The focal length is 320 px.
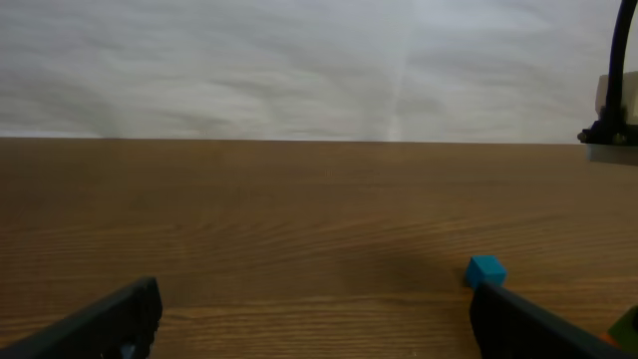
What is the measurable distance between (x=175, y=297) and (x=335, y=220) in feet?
0.679

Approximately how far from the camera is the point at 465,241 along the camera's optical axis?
401 mm

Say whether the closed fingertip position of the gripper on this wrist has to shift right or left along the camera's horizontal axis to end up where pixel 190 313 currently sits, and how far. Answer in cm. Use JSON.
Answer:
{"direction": "left", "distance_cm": 10.8}

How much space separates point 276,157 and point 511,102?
497 millimetres

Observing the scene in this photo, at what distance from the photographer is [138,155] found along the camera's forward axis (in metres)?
0.545

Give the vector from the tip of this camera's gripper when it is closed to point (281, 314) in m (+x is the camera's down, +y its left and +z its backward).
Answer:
(0.086, 0.028, -0.195)

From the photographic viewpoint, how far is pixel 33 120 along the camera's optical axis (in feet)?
1.833

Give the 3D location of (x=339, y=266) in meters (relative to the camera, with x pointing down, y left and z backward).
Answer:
(0.094, -0.030, -0.350)

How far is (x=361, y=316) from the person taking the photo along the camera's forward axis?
0.296m

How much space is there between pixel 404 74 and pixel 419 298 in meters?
0.434

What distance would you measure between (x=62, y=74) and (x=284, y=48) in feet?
1.217

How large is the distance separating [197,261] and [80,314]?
28.4 cm

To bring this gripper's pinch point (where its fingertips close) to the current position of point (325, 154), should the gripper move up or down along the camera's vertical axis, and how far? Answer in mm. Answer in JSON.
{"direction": "up", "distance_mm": 84}

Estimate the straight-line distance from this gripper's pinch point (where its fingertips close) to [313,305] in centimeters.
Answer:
22.2

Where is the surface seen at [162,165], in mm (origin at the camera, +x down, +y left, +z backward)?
(-24, 240, -519)

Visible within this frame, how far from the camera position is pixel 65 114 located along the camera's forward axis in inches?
22.15

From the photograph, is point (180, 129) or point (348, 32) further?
point (180, 129)

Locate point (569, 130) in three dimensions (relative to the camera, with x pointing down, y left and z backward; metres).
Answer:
(-0.111, -0.573, -0.711)

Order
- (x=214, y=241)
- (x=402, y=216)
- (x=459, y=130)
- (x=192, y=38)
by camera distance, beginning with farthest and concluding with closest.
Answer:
(x=459, y=130), (x=192, y=38), (x=402, y=216), (x=214, y=241)

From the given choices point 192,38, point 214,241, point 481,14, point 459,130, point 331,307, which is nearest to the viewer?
point 331,307

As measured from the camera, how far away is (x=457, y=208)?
0.466 meters

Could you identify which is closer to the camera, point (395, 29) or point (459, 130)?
point (395, 29)

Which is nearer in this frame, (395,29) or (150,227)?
(150,227)

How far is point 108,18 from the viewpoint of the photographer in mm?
501

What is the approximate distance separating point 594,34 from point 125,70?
2.816 ft

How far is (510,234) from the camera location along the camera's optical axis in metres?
0.418

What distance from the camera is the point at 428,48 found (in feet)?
1.930
